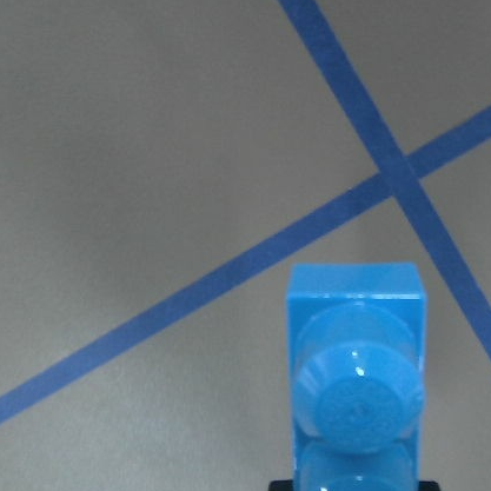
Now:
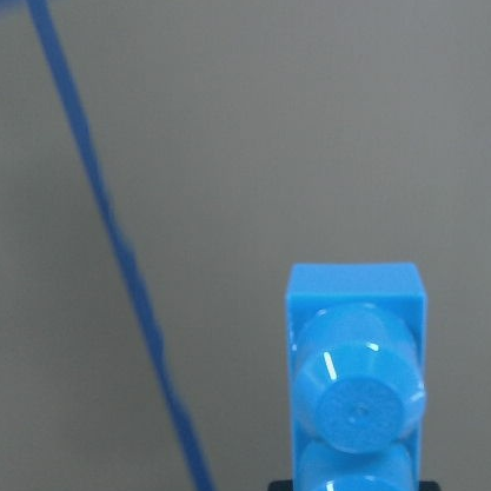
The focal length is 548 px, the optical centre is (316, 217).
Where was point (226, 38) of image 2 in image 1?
out of view
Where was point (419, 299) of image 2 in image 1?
moved
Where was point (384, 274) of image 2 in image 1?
moved
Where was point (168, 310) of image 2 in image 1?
out of view
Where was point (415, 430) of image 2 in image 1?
moved
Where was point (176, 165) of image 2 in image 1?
out of view
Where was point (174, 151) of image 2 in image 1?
out of view
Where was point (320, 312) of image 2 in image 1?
moved
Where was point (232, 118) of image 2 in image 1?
out of view
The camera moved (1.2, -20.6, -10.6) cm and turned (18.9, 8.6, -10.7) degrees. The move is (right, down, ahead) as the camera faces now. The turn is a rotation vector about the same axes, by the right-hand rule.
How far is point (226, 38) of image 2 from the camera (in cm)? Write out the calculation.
In image 1: out of view, so can't triangulate
Depth by eye ≈ 30.2 cm
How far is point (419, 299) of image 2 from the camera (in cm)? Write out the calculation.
In image 1: it moved, so can't triangulate
Depth by eye ≈ 14.2 cm
